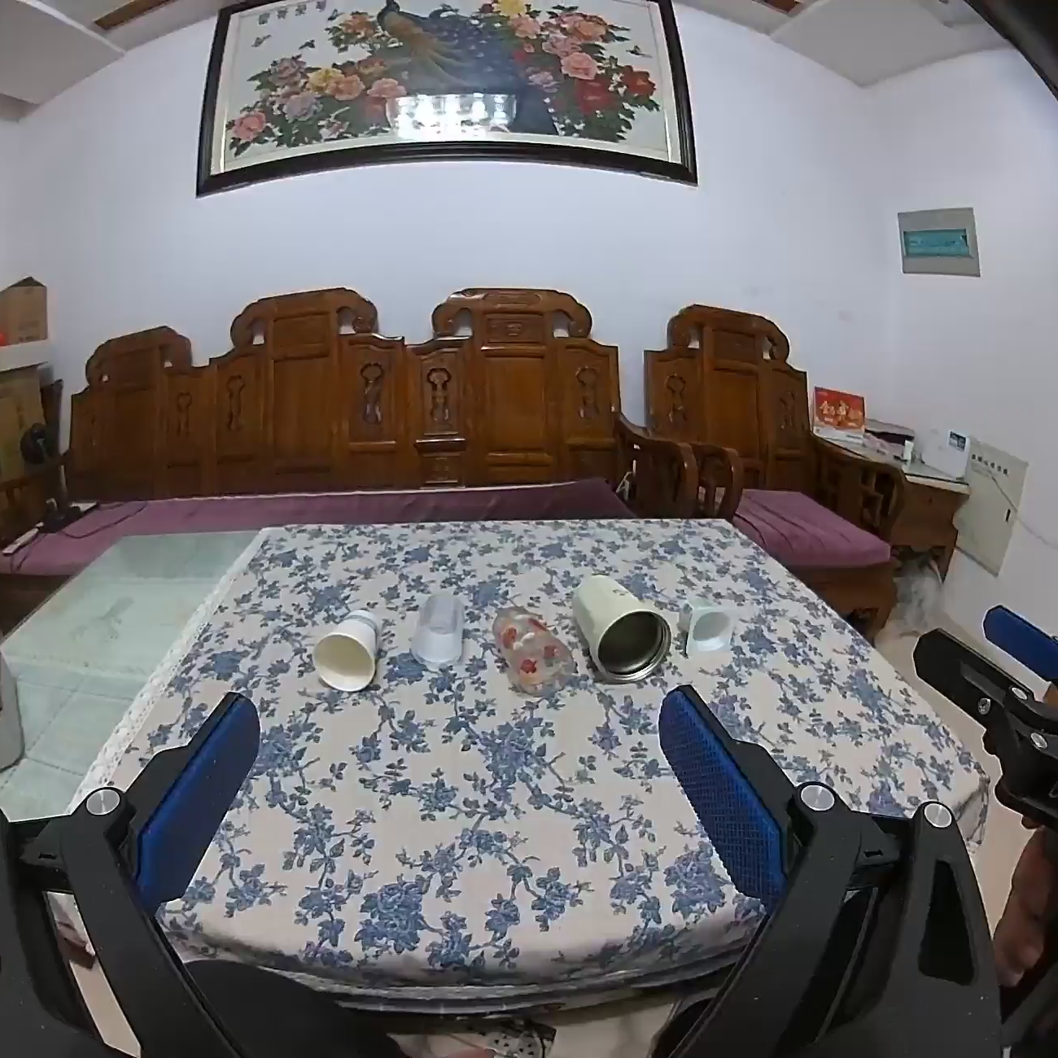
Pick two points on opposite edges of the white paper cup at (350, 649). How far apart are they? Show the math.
Real size ≈ 6.7 cm
Edge pixels: (316, 642), (377, 656)
Size in pixels = √((377 - 316)² + (656 - 642)²) = 63 px
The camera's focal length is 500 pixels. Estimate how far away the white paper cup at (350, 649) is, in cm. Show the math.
Depth = focal length · real size / size in pixels = 500 · 6.7 / 63 = 53.2 cm
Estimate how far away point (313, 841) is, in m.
0.348
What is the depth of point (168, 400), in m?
1.548
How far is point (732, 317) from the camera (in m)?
1.469
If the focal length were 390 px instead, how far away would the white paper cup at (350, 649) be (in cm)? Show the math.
Depth = focal length · real size / size in pixels = 390 · 6.7 / 63 = 41.5 cm
